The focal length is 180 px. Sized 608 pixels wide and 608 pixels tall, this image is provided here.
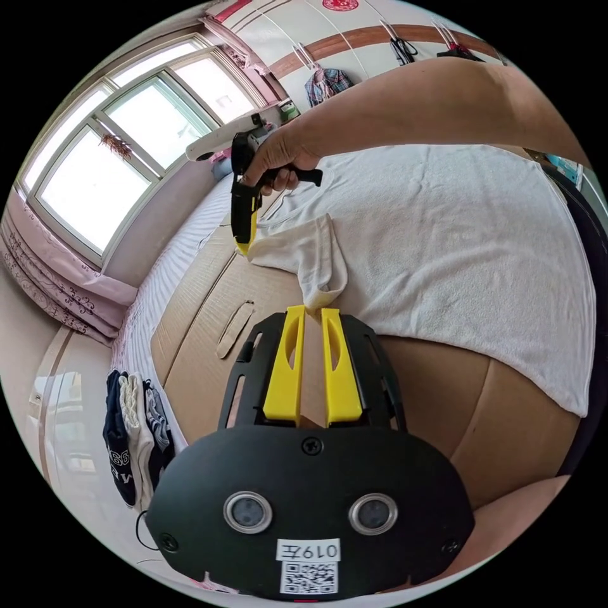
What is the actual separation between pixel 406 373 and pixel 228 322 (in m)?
0.340

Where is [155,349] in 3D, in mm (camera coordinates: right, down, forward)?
(-571, 154, 522)

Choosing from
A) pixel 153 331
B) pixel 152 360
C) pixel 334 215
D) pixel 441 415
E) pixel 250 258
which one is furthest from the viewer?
pixel 153 331

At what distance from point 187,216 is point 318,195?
1.935 meters

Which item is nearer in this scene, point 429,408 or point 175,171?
point 429,408

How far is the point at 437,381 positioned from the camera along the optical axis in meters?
0.157

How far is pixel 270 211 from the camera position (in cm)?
50.3

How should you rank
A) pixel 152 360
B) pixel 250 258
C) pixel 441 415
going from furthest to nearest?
pixel 152 360 > pixel 250 258 > pixel 441 415

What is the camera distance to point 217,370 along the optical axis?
32.0 centimetres

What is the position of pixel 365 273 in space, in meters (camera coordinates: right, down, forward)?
(0.088, -0.051, 0.253)

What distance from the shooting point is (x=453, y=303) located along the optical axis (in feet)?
0.579

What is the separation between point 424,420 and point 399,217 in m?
0.307

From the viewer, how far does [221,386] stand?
29.8 centimetres

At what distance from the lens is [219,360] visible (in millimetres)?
330

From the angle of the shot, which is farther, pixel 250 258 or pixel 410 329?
pixel 250 258

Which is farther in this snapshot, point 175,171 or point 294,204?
point 175,171

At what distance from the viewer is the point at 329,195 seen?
38.2cm

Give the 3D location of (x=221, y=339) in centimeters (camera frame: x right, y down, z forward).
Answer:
(-18.2, 6.6, 35.5)

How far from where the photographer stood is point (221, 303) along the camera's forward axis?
41.0 centimetres

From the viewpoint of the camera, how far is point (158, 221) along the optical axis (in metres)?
1.380

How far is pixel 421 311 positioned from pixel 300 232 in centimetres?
26.5

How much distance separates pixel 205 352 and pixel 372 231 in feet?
1.389

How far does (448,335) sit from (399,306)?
0.071 meters
